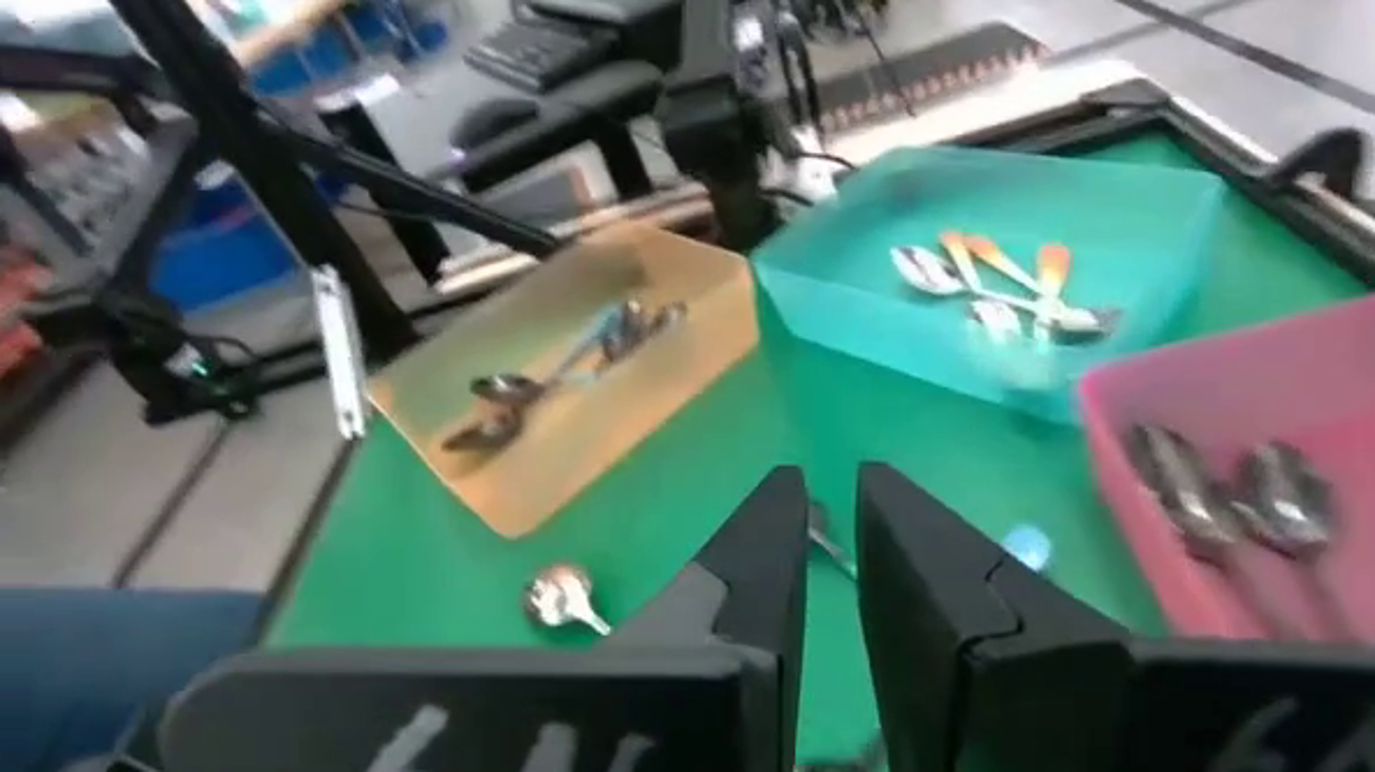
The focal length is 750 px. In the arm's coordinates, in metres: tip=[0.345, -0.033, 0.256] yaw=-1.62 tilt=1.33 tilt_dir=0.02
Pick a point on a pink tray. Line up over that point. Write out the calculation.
Pink tray: pixel (1346, 376)
Going straight down, the gripper lands: below the picture
Gap right in the picture ≈ 0.241 m
Gap up in the picture ≈ 0.229 m
Picture right, in the arm's axes = (cos(yaw), sin(yaw)) = (cos(-1.62), sin(-1.62)) = (-0.049, -0.999)
Picture up, in the arm's axes = (-sin(yaw), cos(yaw)) = (0.999, -0.049)
Move = gap right * picture right + gap up * picture up = 0.241 * (-0.049, -0.999) + 0.229 * (0.999, -0.049) = (0.217, -0.252) m
Goal = tip + move = (0.345, -0.033) + (0.217, -0.252) = (0.562, -0.285) m
Length of the move = sqrt(0.217^2 + (-0.252)^2) = 0.333 m
Lined up before moving (within 0.02 m)? 0.333 >= 0.02, so no
